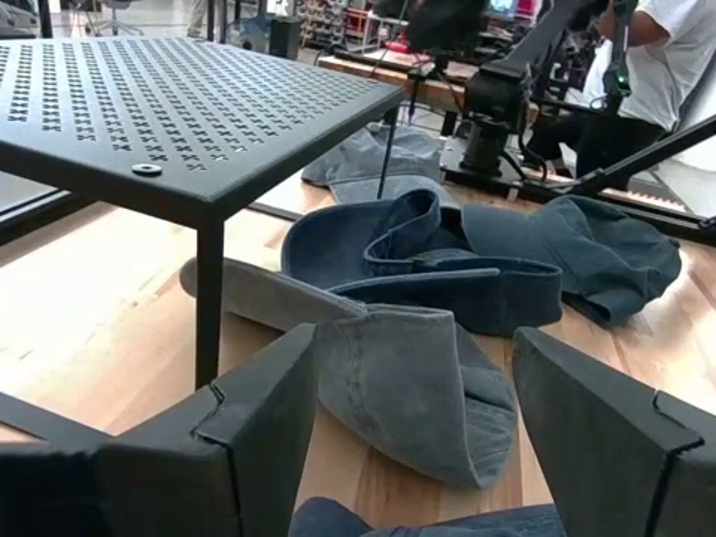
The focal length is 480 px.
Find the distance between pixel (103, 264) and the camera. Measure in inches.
16.3

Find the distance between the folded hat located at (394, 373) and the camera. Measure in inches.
9.9

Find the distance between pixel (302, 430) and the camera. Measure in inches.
3.6

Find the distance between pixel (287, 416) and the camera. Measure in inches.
3.2

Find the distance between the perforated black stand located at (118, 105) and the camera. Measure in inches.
9.9

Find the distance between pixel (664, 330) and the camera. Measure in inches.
17.9

